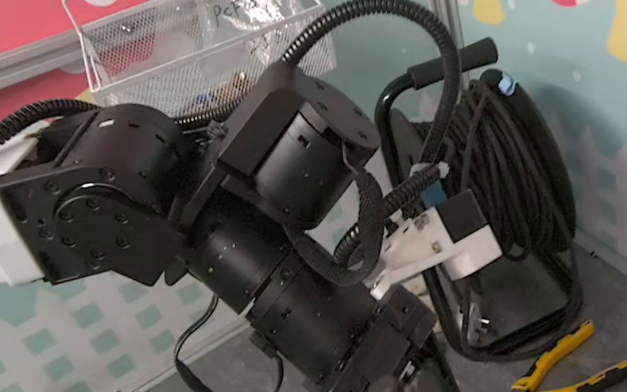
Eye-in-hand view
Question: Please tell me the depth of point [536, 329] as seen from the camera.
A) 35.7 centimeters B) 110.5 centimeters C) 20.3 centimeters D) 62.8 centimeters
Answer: D) 62.8 centimeters

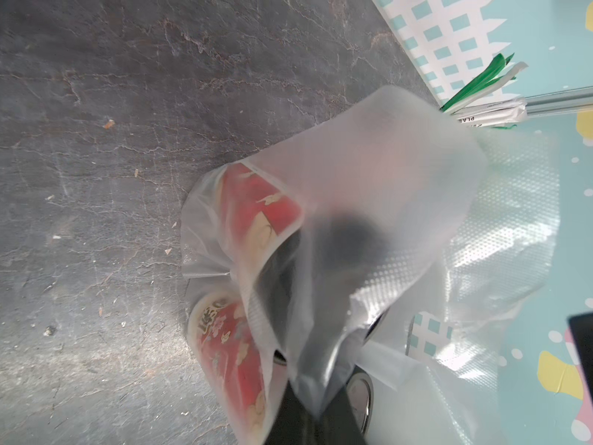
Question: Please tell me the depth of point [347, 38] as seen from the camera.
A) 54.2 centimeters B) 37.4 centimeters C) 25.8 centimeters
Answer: B) 37.4 centimeters

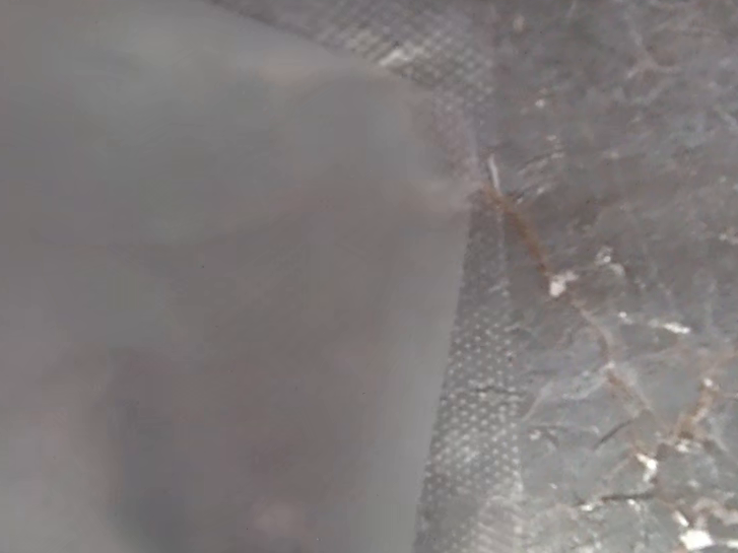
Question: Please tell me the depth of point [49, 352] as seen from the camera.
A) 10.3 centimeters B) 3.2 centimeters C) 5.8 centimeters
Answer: A) 10.3 centimeters

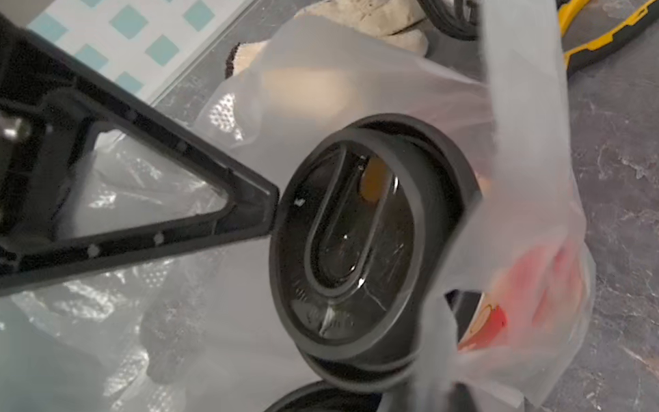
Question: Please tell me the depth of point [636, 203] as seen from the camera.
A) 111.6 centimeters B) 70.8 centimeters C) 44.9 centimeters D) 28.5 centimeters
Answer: D) 28.5 centimeters

